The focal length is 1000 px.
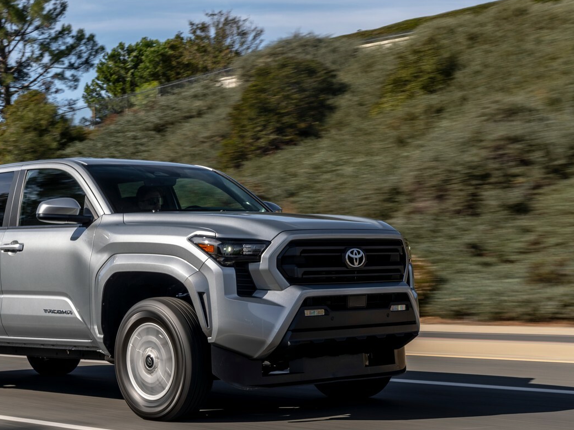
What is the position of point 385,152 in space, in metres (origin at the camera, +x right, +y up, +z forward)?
(2.21, 1.42, 22.58)

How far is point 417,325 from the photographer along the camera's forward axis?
7408 mm

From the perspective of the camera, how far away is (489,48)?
1127 inches

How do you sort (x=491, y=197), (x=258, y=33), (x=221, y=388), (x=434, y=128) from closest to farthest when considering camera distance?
(x=221, y=388) < (x=491, y=197) < (x=434, y=128) < (x=258, y=33)

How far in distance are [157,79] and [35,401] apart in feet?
232

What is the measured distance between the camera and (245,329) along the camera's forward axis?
643 centimetres

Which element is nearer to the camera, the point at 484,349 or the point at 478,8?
the point at 484,349

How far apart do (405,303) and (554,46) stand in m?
21.3

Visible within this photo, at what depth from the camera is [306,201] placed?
2024 cm

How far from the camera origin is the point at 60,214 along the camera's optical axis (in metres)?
7.23

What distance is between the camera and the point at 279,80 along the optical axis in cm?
2752

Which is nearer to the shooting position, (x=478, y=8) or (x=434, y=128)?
(x=434, y=128)

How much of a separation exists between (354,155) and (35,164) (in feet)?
49.1

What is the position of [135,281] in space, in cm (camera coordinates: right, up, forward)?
(-110, -48, 717)

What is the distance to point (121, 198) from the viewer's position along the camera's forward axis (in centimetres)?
770

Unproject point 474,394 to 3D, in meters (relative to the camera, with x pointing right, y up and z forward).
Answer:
(1.50, -1.45, 8.24)

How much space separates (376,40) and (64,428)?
33.5 m

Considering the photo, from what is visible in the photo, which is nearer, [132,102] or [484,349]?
[484,349]

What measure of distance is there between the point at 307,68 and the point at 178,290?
71.0 feet

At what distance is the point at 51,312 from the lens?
761cm

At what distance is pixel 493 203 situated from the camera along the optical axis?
56.5 ft

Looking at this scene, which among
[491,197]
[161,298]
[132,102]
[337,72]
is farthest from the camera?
[132,102]

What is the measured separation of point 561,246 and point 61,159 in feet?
30.9
